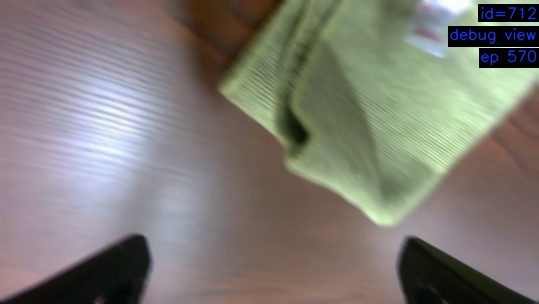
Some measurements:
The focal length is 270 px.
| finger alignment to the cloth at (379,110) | 0.07 meters to the right and 0.02 meters up |
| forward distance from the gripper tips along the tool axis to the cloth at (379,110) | 0.09 meters |
